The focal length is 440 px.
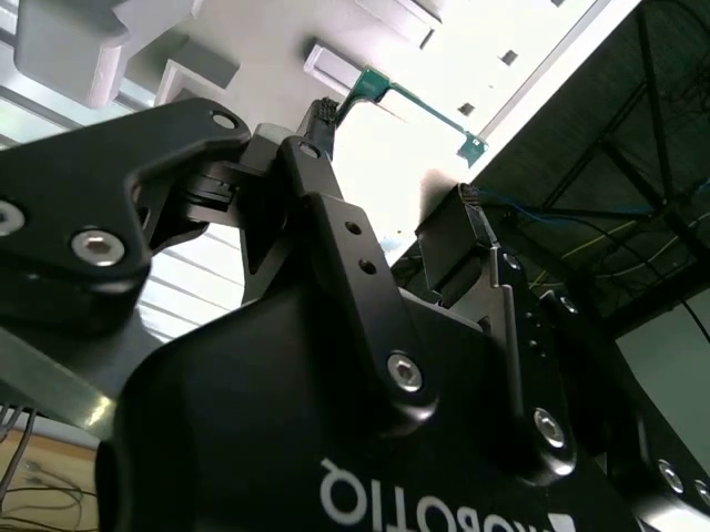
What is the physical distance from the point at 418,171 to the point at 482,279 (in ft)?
0.156

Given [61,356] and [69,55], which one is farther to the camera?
[69,55]

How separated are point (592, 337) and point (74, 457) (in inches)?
43.38

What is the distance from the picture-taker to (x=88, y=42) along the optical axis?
0.137 meters

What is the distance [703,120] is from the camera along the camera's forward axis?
1138 millimetres

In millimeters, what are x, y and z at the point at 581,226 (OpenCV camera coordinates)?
(712, -118, 1359)

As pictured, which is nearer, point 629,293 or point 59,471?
point 59,471

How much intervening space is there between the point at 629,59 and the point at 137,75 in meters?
1.150

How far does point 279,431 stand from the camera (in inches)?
2.40

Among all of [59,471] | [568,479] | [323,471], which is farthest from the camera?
[59,471]

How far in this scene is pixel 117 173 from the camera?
0.252 ft

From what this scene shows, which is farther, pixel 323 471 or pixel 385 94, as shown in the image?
pixel 385 94

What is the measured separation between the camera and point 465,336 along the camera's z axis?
0.317 feet

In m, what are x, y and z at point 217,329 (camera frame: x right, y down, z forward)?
(-0.021, 0.010, 0.069)

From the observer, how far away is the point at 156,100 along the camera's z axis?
0.826ft

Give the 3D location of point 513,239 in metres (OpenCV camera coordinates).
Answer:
(0.502, -0.077, 1.374)

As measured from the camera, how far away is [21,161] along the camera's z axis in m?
0.069

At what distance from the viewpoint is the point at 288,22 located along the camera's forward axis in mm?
257

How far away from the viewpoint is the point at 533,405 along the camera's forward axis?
79 millimetres

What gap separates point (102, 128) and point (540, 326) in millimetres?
102

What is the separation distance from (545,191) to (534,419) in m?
1.330

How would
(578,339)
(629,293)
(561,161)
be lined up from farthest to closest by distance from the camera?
(629,293), (561,161), (578,339)

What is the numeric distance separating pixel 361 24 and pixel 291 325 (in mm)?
234
